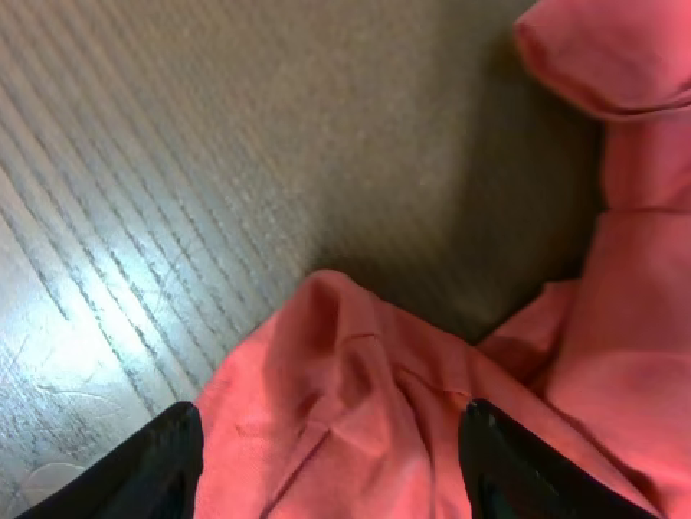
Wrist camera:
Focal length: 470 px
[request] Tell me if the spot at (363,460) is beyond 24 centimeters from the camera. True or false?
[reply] False.
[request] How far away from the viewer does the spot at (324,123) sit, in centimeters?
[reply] Approx. 14.5 centimeters.
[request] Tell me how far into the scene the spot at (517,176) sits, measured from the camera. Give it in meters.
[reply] Approx. 0.154 meters.
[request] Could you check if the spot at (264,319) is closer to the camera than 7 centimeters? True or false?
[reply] False.
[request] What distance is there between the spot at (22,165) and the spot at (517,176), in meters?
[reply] Approx. 0.154 meters.
